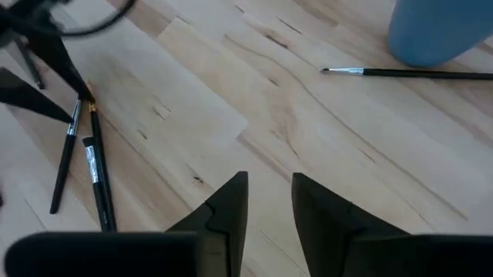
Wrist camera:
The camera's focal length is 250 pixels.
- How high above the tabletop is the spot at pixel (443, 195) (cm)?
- ~0.0 cm
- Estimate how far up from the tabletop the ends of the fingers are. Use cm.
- ~11.6 cm
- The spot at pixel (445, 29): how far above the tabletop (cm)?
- ~6.3 cm
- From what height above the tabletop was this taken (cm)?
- ~22.7 cm
